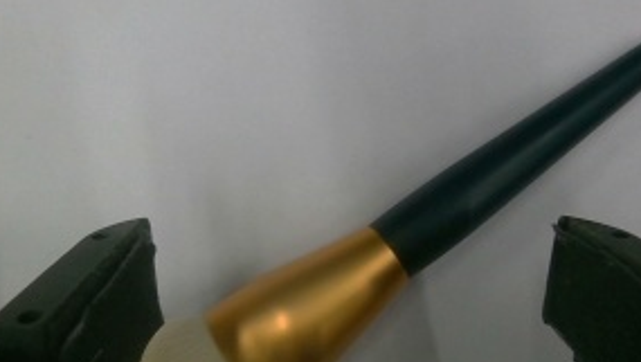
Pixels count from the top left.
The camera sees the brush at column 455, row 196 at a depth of 0.121m.
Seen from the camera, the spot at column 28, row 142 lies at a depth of 0.137m.
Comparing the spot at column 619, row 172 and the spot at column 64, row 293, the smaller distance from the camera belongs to the spot at column 64, row 293.
